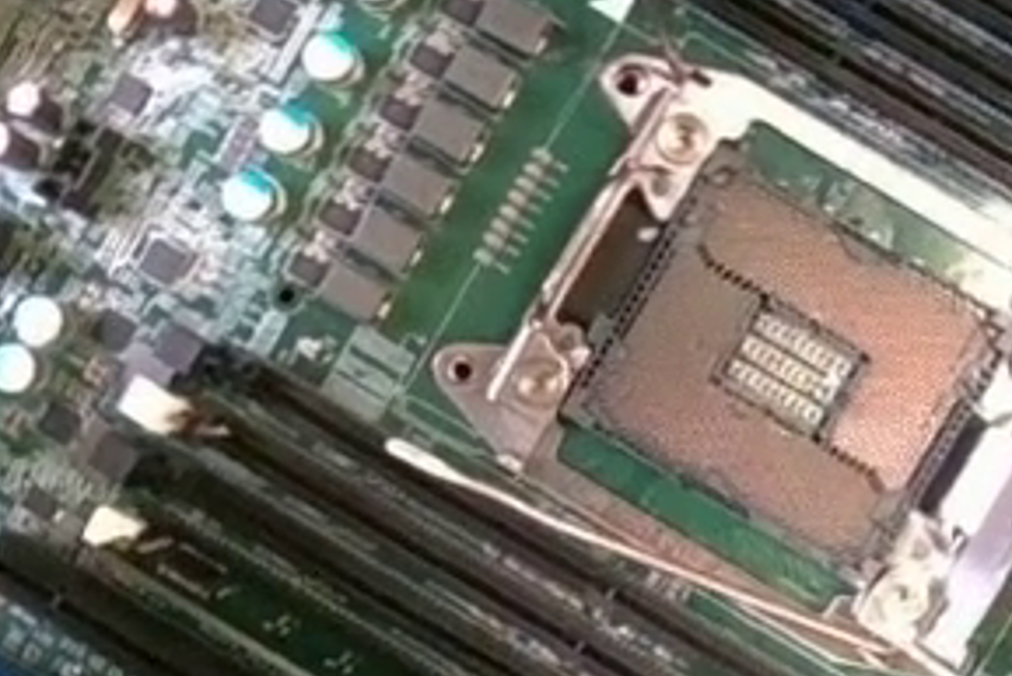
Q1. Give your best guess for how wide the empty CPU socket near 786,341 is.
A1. 6 centimeters

